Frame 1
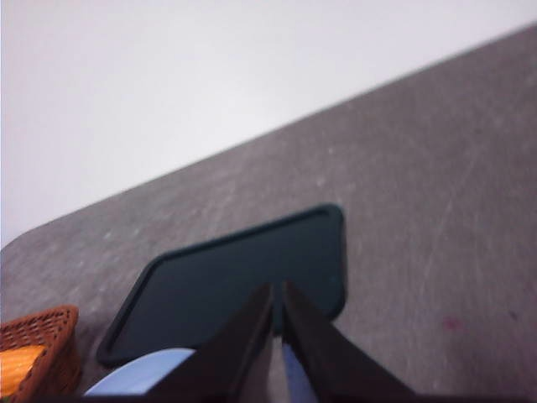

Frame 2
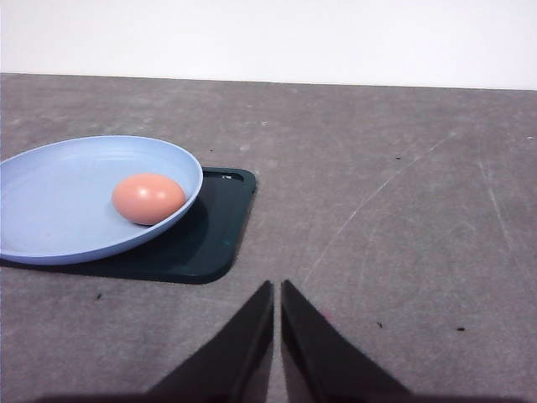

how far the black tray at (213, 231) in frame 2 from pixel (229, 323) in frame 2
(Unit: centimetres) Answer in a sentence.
I'd say 23.7 cm.
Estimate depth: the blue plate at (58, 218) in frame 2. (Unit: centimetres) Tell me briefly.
Estimated at 33.0 cm.
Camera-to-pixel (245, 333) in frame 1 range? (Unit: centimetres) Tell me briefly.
8.6 cm from the camera.
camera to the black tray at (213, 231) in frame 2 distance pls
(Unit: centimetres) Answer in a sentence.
The depth is 32.6 cm.
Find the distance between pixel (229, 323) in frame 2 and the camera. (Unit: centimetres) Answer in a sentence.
I'd estimate 9.3 cm.
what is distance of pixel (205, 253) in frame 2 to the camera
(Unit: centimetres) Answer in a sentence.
Its depth is about 30.2 cm.
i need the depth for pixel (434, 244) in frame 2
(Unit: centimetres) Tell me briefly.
Somewhere near 32.3 cm.
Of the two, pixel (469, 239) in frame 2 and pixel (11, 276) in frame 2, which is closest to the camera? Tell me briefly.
Pixel (11, 276) in frame 2.
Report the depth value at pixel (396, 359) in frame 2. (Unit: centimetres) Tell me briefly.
Depth: 23.2 cm.
